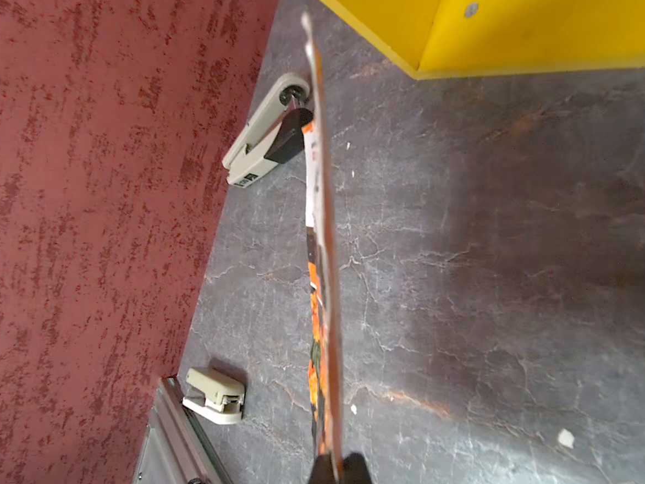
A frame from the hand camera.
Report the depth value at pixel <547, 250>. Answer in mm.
191 mm.
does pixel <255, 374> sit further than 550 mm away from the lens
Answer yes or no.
No.
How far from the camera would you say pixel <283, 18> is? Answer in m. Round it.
0.50 m.
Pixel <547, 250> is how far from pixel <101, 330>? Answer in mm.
562 mm.
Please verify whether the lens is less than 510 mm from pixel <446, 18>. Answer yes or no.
Yes.
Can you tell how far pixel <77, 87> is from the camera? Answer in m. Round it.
0.47 m.
